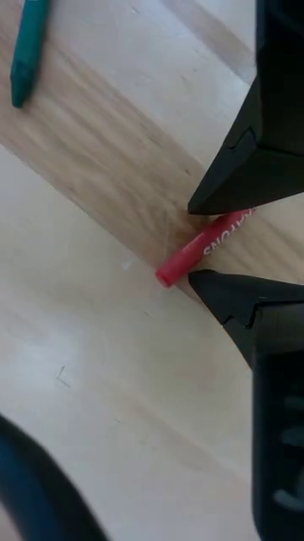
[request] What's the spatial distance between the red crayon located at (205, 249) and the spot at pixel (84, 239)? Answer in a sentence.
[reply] The straight-line distance between the red crayon located at (205, 249) and the spot at pixel (84, 239) is 41 mm.
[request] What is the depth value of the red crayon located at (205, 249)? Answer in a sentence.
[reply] The camera is separated from the red crayon located at (205, 249) by 96 mm.
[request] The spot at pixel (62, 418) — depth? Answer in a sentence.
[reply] The spot at pixel (62, 418) is at a depth of 87 mm.
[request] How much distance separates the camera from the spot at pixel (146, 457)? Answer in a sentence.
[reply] The camera is separated from the spot at pixel (146, 457) by 94 mm.
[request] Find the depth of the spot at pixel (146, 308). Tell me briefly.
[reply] The depth of the spot at pixel (146, 308) is 94 mm.
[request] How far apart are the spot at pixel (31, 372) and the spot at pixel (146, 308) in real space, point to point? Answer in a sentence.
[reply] The direct distance between the spot at pixel (31, 372) and the spot at pixel (146, 308) works out to 41 mm.
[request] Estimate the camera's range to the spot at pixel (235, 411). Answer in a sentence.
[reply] As far as I can tell, the spot at pixel (235, 411) is 103 mm from the camera.
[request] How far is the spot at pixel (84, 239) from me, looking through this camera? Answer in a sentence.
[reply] The spot at pixel (84, 239) appears at a camera distance of 89 mm.
